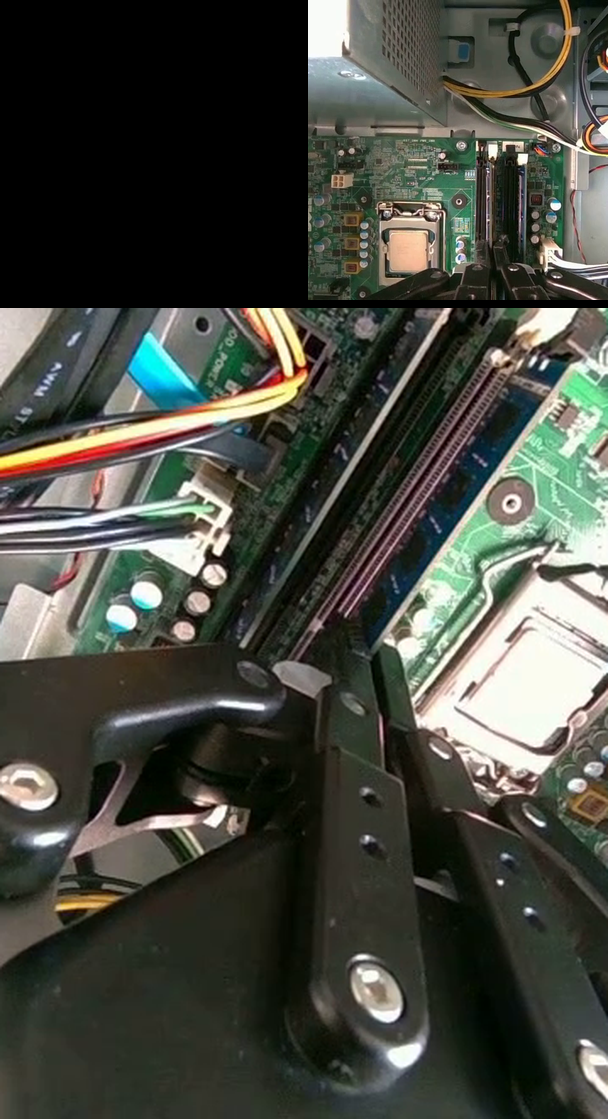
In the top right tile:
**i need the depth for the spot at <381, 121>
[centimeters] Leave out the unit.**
17.8

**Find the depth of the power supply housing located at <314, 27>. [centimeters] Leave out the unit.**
5.3

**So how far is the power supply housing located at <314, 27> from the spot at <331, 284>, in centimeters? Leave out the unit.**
20.5

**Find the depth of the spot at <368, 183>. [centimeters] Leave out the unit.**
19.8

